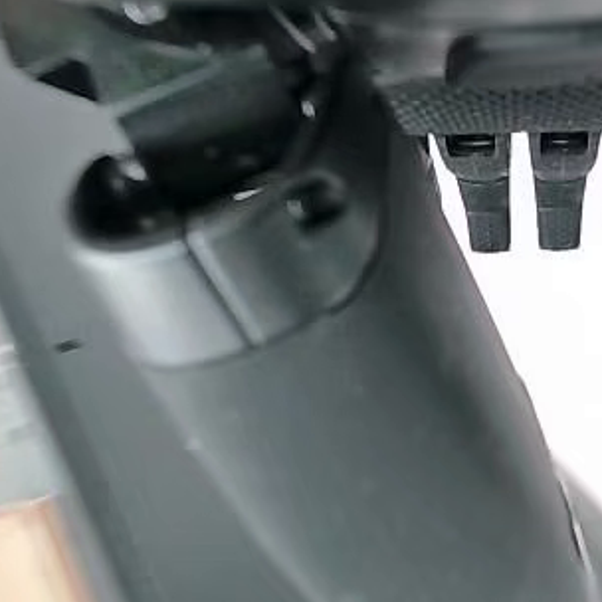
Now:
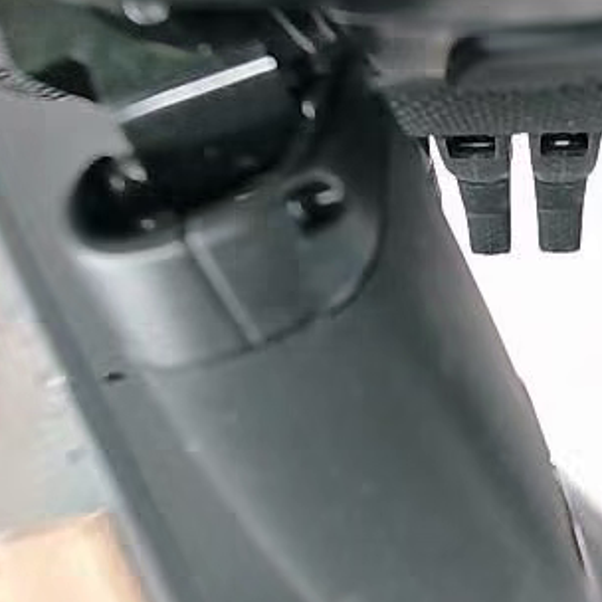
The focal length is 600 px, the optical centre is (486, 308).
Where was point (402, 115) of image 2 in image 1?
on the gripper
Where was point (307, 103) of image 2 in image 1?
on the gripper
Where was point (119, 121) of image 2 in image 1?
on the gripper
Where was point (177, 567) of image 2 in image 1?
[129, 563]
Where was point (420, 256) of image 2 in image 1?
on the gripper
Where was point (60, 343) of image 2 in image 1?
[6, 308]
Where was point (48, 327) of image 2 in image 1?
out of view
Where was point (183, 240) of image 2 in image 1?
on the gripper
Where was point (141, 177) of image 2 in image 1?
on the gripper
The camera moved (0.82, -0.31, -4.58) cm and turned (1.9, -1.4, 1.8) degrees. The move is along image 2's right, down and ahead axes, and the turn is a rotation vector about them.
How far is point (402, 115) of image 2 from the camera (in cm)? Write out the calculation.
In image 1: it moves with the camera, so can't triangulate
Estimated depth ≈ 7.5 cm
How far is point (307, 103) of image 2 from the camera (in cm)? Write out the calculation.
In image 1: it moves with the camera, so can't triangulate
Estimated depth ≈ 5.4 cm
